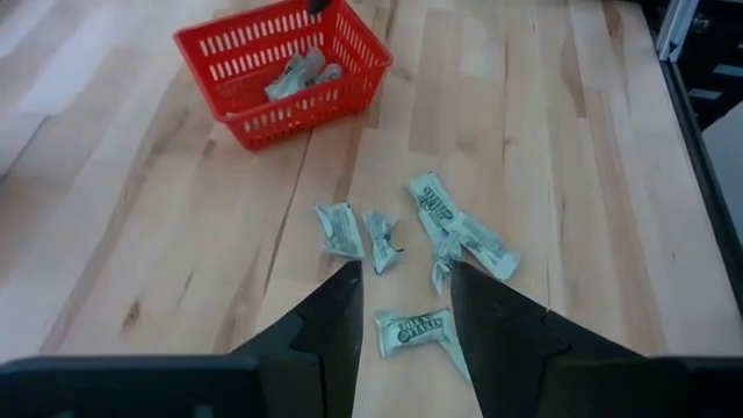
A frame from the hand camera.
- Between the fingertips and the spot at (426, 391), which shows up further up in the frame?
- The fingertips.
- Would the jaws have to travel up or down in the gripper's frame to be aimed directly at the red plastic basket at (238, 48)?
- Up.
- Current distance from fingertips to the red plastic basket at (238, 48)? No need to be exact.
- 32 centimetres.
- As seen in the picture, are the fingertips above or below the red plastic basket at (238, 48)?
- Below.
